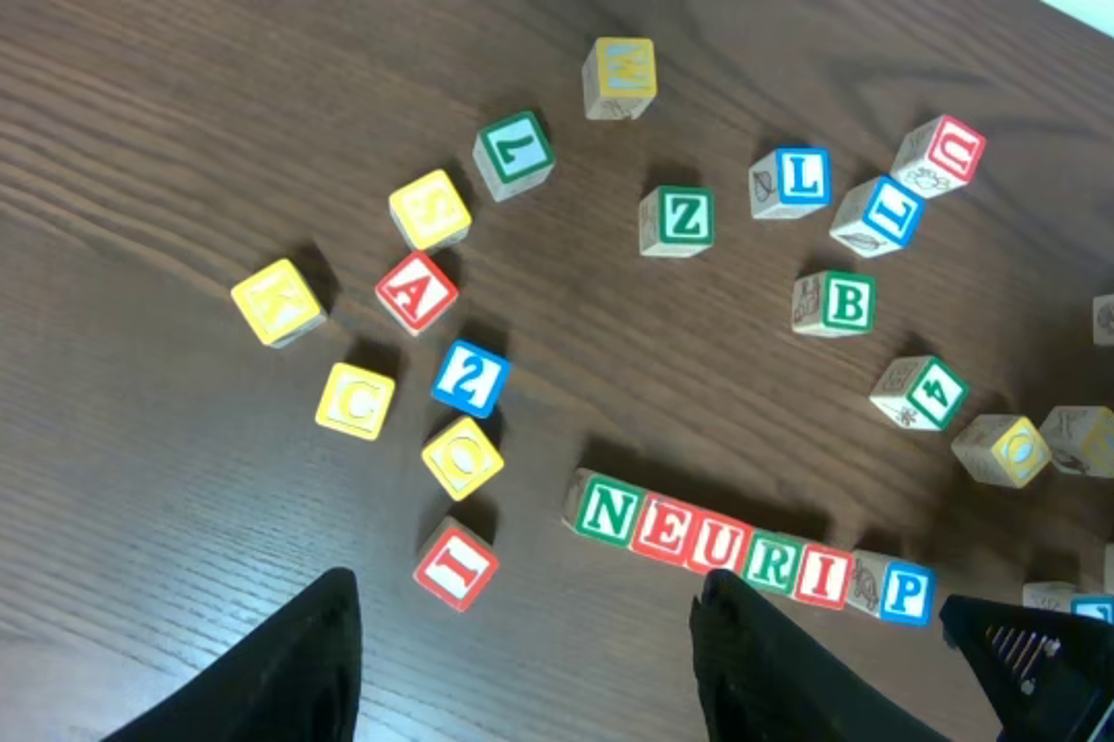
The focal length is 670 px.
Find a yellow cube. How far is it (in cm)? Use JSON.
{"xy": [461, 456], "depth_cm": 31.8}
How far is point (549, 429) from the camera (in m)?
0.356
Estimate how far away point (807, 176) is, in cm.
35.2
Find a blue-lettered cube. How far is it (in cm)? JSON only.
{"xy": [877, 219], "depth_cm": 35.8}
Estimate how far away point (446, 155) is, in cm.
35.2
